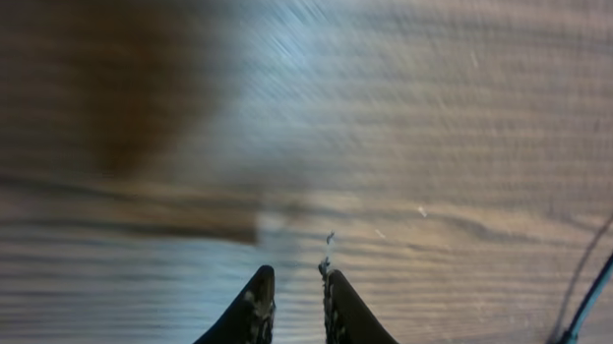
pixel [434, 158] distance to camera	121 mm
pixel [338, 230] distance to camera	118 mm
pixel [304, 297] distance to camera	123 mm
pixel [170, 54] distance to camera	83 mm
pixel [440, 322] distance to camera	156 mm
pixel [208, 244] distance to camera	103 mm
